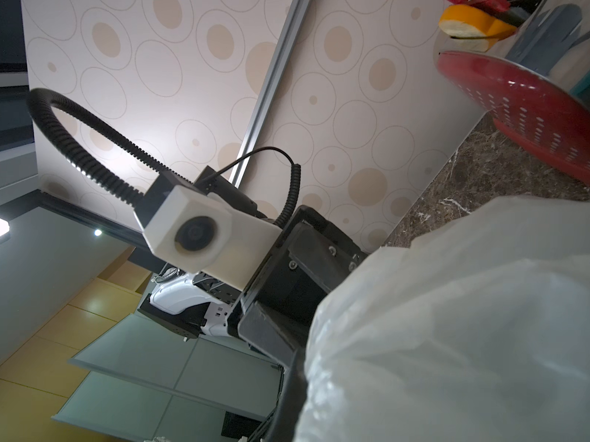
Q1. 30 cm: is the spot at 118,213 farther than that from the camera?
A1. yes

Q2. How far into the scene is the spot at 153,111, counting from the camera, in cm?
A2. Looks like 63.1 cm.

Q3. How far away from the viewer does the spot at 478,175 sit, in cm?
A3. 42.6 cm.

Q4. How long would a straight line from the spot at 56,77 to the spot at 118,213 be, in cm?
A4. About 33.8 cm.

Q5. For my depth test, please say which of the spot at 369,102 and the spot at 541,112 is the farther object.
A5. The spot at 369,102 is the farther one.

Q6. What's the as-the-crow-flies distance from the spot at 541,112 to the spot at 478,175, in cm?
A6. It comes to 26.6 cm.

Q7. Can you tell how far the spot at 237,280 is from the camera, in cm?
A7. Approximately 17.9 cm.

